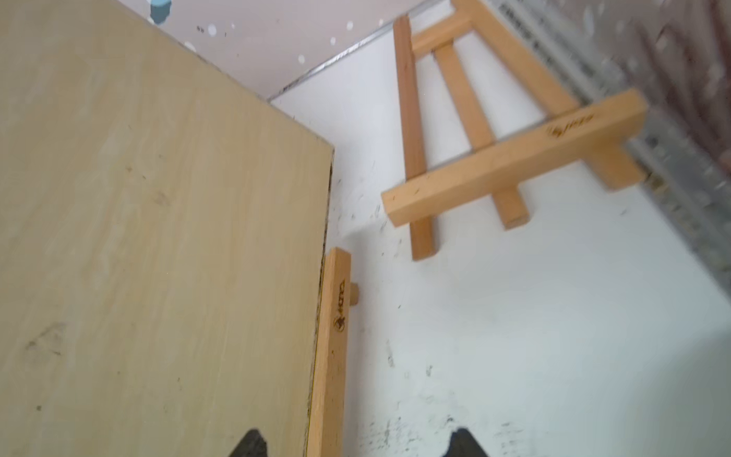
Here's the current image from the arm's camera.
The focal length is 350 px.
What depth does the camera see the ledge located at x=328, y=371 at?
A. 160 millimetres B. 238 millimetres C. 531 millimetres D. 356 millimetres
B
Can you measure the point at x=391, y=451 to the ledge located at x=328, y=371?
A. 134 millimetres B. 76 millimetres
B
what is distance of the point at x=698, y=138 to the camera
A. 67 millimetres B. 303 millimetres C. 645 millimetres D. 143 millimetres
B
